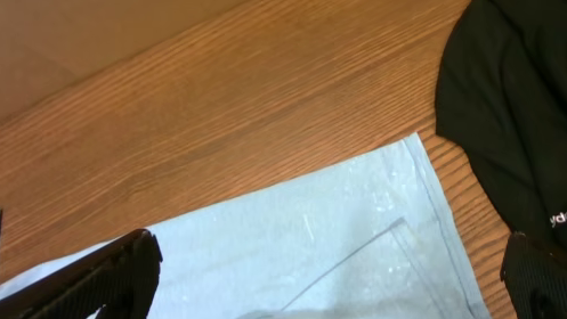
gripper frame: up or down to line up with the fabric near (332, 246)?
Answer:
down
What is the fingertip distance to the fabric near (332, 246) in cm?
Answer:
approx. 25.5 cm
